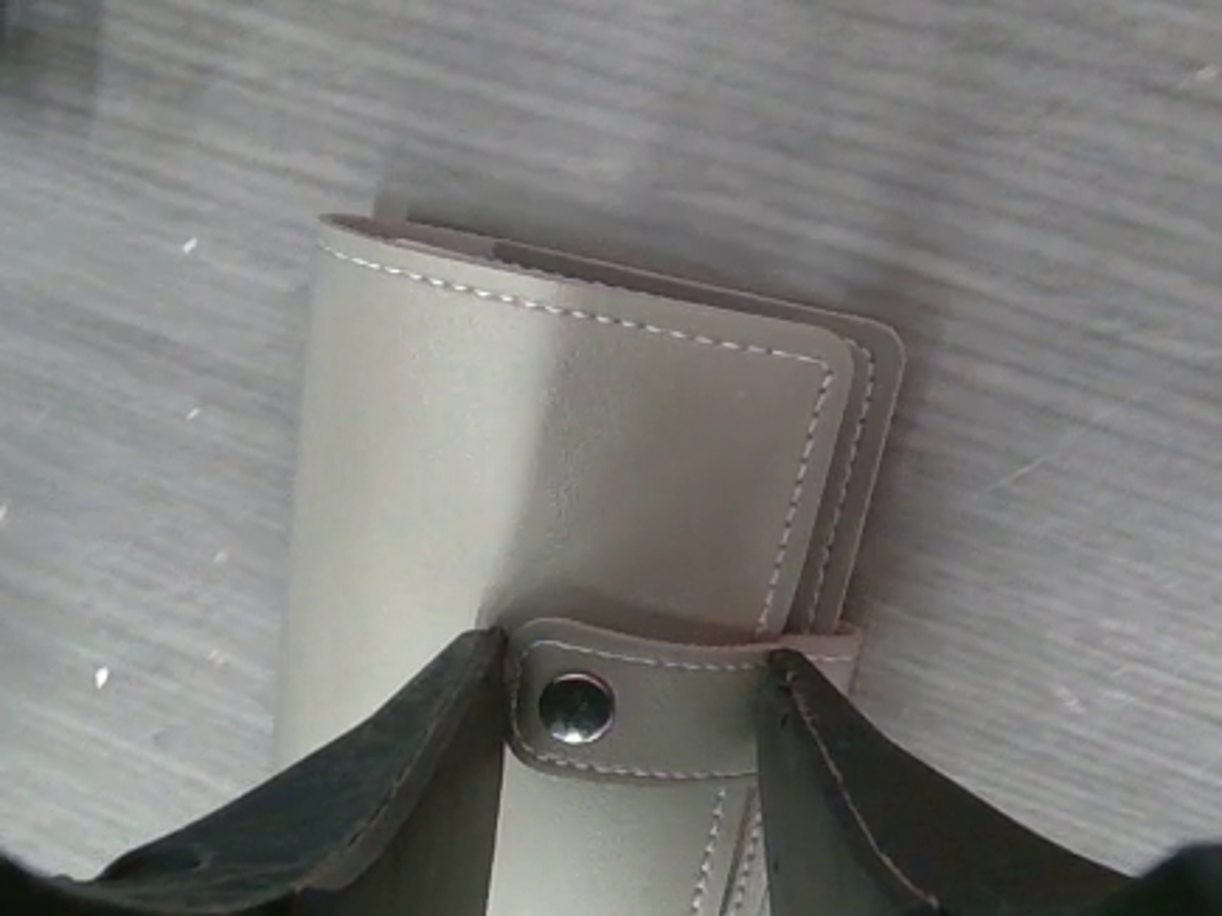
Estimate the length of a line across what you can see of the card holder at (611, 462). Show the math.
Actual span ≈ 7.9 cm
Opposite edges: (294, 580), (849, 666)
Span in the image = sqrt((849 - 294)^2 + (666 - 580)^2) = 562 px
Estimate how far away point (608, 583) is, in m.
0.141
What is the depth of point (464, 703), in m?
0.119
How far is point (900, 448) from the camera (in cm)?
14.8
